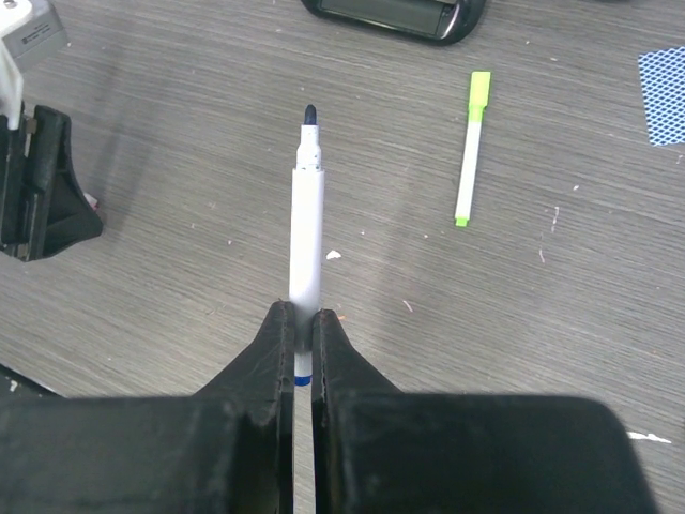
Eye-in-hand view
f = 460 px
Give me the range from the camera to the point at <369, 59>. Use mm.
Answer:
It's about 350 millimetres away.
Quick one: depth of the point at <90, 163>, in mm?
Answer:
I'd estimate 385 millimetres.
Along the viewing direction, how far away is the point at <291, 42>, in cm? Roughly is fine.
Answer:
Roughly 36 centimetres.
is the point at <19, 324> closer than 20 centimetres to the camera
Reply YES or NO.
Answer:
NO.
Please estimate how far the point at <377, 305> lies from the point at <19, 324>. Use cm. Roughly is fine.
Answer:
About 31 centimetres, straight-line.
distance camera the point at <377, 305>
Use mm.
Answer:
334 millimetres or so.
